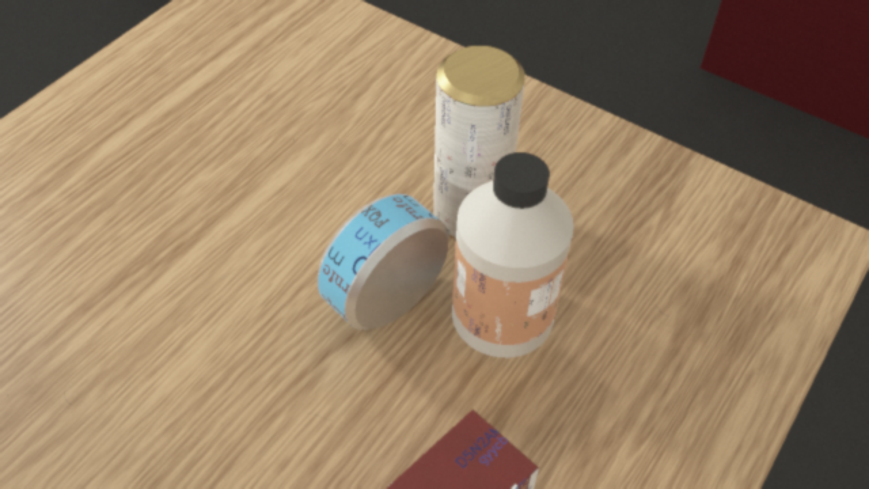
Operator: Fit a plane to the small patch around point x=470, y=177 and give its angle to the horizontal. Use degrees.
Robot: roughly 90°
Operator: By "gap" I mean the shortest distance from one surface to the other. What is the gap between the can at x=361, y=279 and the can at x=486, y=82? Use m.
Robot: roughly 0.025 m
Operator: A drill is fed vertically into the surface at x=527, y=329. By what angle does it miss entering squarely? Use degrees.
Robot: roughly 90°
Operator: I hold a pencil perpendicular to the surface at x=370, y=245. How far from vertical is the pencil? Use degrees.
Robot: roughly 23°
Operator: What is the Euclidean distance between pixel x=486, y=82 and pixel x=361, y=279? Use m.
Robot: roughly 0.137 m
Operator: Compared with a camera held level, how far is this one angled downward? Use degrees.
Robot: roughly 51°
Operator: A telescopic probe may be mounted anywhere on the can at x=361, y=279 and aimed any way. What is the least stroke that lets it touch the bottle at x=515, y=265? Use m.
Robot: roughly 0.010 m
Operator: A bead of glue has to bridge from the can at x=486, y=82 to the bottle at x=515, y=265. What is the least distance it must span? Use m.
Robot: roughly 0.027 m
